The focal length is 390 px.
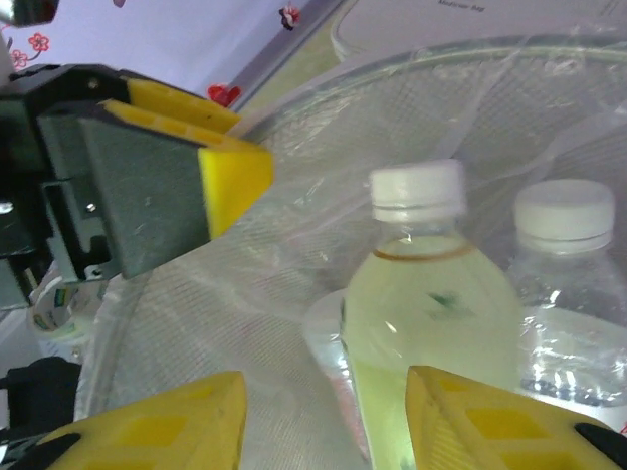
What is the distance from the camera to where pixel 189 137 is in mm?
137

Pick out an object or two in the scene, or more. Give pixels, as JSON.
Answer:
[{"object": "white-capped bottle", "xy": [433, 303]}]

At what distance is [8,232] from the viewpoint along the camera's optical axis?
122mm

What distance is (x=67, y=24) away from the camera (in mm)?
476

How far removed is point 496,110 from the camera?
0.153m

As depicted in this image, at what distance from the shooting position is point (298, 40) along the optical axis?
622 mm

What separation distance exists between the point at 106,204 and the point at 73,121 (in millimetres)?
28

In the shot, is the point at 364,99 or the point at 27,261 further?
the point at 364,99

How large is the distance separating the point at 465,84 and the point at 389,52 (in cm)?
3.2

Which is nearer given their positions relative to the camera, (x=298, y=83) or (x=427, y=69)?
(x=427, y=69)

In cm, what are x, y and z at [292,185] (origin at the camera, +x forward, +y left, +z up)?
(18.9, 1.0, 2.4)

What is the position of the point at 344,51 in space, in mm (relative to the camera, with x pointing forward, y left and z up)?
(431, -34, 204)

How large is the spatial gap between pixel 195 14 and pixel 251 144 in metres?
0.507

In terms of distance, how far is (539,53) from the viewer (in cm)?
13.6

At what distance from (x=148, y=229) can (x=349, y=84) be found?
0.317ft

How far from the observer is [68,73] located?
0.501 ft

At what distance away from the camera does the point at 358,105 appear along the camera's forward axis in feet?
0.541

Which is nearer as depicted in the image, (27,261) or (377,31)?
(27,261)
